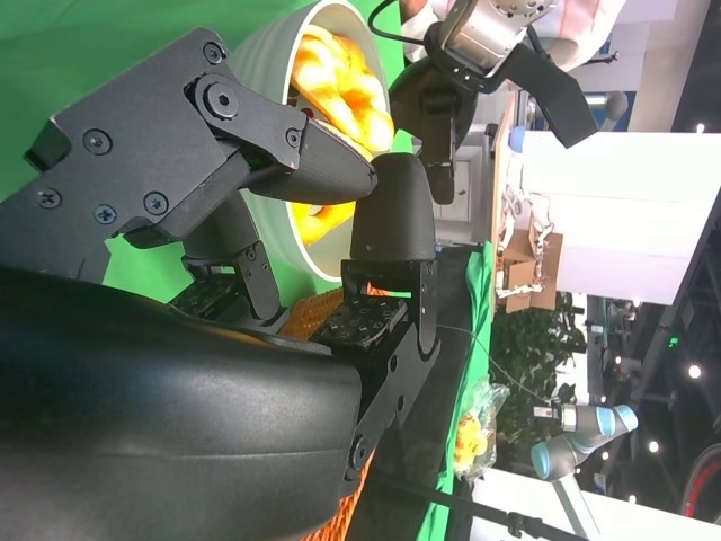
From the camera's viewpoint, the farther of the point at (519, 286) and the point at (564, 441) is the point at (519, 286).
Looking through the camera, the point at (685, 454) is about 437 centimetres away.
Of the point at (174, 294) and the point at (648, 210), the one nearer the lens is the point at (174, 294).
